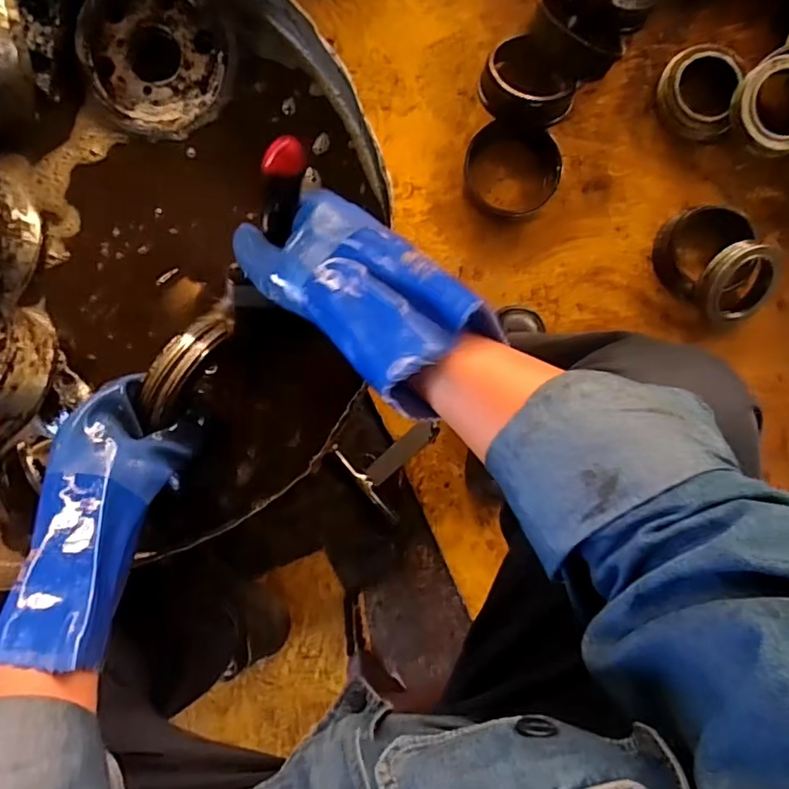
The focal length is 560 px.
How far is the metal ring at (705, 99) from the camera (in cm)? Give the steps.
Edges: (700, 44), (700, 142)
True size ~ 12.6 cm
Apparent size = 142 - 44 = 98 px
Distance = focal length * true size / apparent size = 560 * 12.6 / 98 = 72.0 cm
